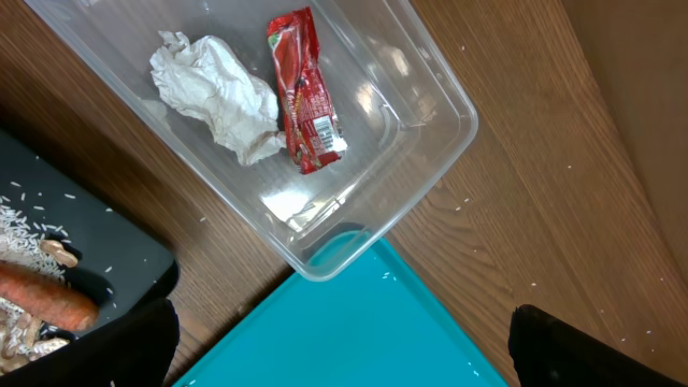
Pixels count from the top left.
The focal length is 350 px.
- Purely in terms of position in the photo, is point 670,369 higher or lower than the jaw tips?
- In the photo, point 670,369 appears lower than the jaw tips.
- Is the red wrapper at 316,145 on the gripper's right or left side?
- Horizontally, the red wrapper at 316,145 is offset from the gripper to the left.
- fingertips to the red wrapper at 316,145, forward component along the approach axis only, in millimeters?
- Projected onto the approach axis, the distance from the fingertips to the red wrapper at 316,145 comes to 233 millimeters.
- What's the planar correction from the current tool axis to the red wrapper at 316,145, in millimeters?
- The alignment correction needed for the red wrapper at 316,145 in the tool frame is 25 millimeters left and 28 millimeters down.
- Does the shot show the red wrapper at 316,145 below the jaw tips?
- No.
